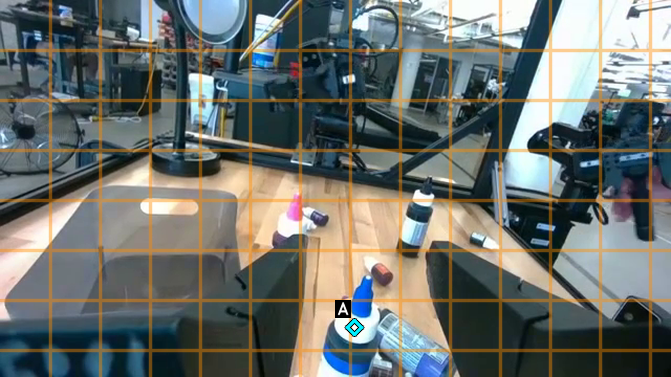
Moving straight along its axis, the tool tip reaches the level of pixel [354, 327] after 8 cm.
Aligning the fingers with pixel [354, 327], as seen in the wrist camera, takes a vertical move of 10 cm down.
